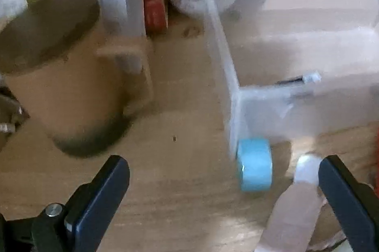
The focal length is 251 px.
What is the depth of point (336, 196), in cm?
8.7
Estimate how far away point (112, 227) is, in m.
0.152
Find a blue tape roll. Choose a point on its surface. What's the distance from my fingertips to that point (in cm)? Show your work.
Where the fingertips would meet: pixel (225, 157), depth: about 13.1 cm
Blue tape roll: pixel (254, 164), depth: about 15.3 cm
Ahead = object depth - fingertip depth = 15.3 - 13.1 = 2.2 cm
Right of the fingertips: about 1.9 cm
Down from the fingertips: about 1.1 cm
Straight-line distance = sqrt(ahead^2 + right^2 + down^2) = sqrt(2.2^2 + 1.9^2 + 1.1^2) = 3.1 cm
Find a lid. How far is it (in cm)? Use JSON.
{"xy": [47, 29], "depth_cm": 12.2}
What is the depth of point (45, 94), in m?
0.126
